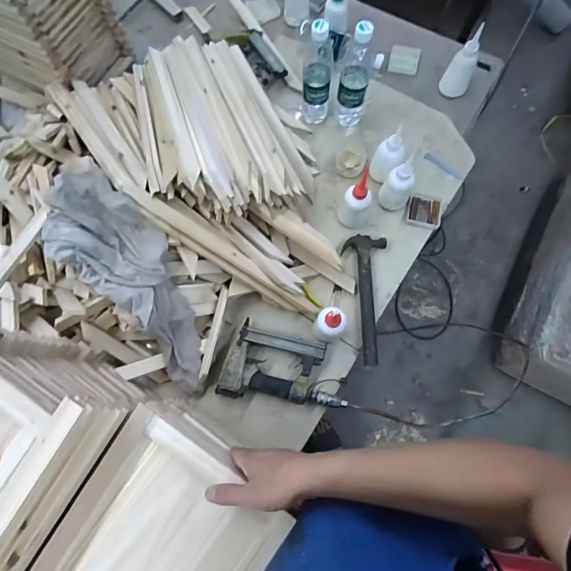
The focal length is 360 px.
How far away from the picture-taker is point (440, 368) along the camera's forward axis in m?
1.336

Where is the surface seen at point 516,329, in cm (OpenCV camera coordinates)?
(78.7, 15.0, 121.1)

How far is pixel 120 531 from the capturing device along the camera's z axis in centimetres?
46.1

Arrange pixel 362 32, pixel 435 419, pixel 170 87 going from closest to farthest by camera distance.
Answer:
1. pixel 362 32
2. pixel 170 87
3. pixel 435 419

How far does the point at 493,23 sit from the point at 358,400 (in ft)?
6.335

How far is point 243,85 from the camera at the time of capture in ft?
2.506

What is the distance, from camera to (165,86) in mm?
736

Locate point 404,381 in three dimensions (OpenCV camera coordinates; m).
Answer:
(0.442, 0.357, 1.320)

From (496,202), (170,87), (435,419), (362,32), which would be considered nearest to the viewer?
(362,32)

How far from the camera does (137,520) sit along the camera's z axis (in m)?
0.463

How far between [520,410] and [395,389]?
17.48 inches

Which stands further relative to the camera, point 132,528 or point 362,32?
point 362,32

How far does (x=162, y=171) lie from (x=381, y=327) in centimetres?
102.0

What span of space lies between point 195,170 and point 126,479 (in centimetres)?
49.8

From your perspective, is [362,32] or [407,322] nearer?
[362,32]

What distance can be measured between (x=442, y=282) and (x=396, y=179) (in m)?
0.838

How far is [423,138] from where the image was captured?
2.797 ft

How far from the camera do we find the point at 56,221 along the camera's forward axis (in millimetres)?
593

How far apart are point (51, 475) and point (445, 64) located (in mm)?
1135

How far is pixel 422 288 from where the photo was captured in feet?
4.628

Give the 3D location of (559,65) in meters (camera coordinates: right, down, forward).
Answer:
(1.256, -1.008, 1.630)

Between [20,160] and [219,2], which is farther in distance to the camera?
[219,2]

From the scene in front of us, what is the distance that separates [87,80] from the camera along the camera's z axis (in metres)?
0.827
